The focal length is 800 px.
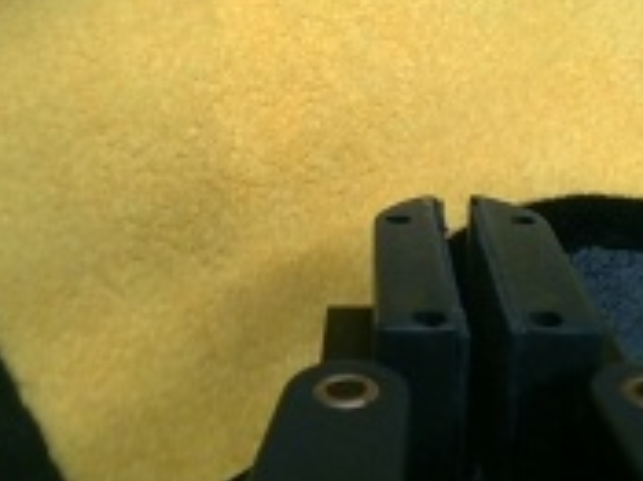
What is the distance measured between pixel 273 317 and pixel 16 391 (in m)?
0.037

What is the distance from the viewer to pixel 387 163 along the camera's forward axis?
0.139m

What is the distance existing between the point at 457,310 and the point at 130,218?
0.207 ft

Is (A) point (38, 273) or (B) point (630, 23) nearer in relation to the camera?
(A) point (38, 273)

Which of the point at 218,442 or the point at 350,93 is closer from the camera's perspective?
the point at 218,442

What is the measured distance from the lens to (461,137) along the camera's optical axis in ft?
0.473

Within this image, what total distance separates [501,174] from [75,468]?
82 millimetres

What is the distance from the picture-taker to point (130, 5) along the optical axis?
14.1cm

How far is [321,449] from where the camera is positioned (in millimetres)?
64

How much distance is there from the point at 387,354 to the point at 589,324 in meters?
0.020

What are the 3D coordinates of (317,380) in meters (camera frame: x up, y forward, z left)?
(-0.013, 0.073, 0.000)

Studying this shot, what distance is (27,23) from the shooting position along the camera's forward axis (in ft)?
0.445

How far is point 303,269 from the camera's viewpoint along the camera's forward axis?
0.417ft

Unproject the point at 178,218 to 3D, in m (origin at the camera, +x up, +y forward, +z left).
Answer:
(0.003, 0.126, 0.022)

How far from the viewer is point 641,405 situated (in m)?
0.067

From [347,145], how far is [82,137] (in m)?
0.043

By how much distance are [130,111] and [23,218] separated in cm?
2.4

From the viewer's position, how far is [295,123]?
0.137m

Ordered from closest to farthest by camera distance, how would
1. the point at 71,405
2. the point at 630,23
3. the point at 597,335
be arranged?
the point at 597,335 < the point at 71,405 < the point at 630,23

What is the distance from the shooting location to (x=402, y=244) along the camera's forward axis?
93 mm

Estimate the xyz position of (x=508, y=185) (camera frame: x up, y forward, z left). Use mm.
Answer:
(10, 136, -33)

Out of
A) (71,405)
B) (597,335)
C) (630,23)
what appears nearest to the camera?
(597,335)

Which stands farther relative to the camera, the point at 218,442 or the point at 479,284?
the point at 218,442
